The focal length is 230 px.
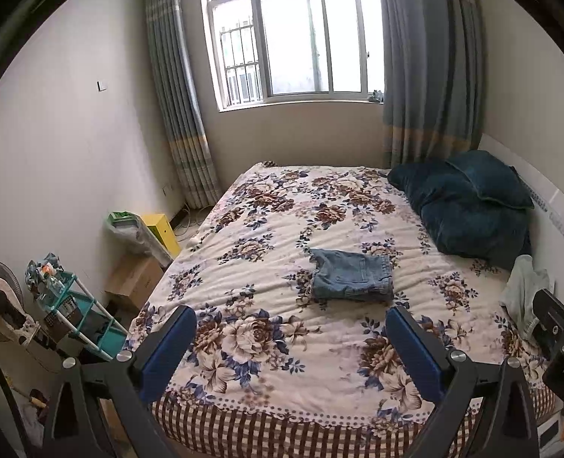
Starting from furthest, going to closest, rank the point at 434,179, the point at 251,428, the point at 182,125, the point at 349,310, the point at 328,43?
1. the point at 182,125
2. the point at 328,43
3. the point at 434,179
4. the point at 349,310
5. the point at 251,428

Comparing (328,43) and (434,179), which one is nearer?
(434,179)

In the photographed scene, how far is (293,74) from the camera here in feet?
5.38

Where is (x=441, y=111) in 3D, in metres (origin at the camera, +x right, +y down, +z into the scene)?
(1.194, -0.917, 1.270)

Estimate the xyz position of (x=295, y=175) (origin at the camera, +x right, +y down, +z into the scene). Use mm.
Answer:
(98, -386, 1618)

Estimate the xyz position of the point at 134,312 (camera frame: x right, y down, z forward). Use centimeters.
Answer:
(-109.4, 59.7, 135.9)

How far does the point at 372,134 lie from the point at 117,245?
221.5cm

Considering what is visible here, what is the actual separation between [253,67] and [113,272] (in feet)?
6.88

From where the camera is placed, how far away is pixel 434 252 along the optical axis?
89.8cm

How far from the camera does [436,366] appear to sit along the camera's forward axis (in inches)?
2.58

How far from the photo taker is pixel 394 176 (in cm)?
135.0

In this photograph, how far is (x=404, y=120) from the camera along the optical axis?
1.41 meters

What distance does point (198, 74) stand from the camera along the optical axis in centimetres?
165.1

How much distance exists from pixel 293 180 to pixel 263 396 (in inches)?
51.62

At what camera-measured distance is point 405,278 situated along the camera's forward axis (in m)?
0.82

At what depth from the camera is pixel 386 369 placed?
0.55 m

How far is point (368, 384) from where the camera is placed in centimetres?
52.2

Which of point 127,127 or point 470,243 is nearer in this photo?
point 470,243

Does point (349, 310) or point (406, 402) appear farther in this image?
point (349, 310)

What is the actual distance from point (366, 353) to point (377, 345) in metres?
0.05

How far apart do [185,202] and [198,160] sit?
56.6 cm

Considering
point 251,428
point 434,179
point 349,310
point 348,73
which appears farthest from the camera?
point 348,73

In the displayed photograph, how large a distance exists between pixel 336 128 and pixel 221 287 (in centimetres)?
148.8
